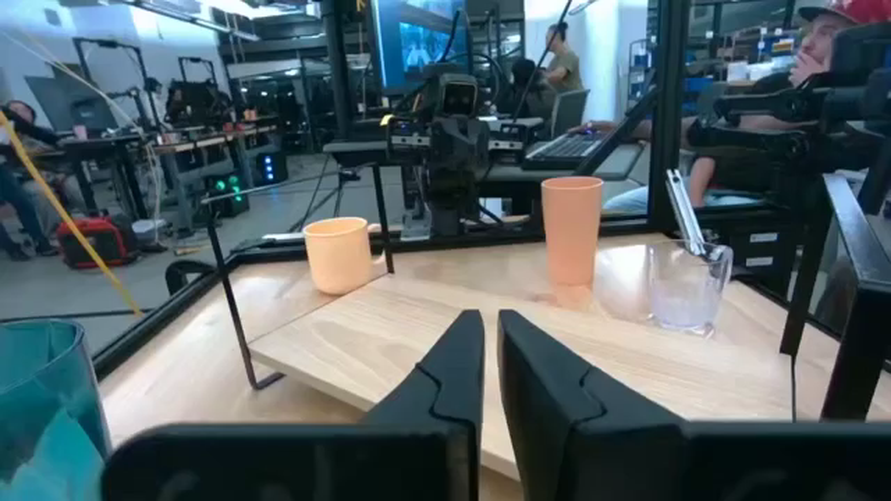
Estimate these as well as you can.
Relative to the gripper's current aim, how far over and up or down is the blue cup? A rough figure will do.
left: 17 centimetres; down: 7 centimetres
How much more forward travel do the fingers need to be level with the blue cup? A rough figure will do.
5 centimetres
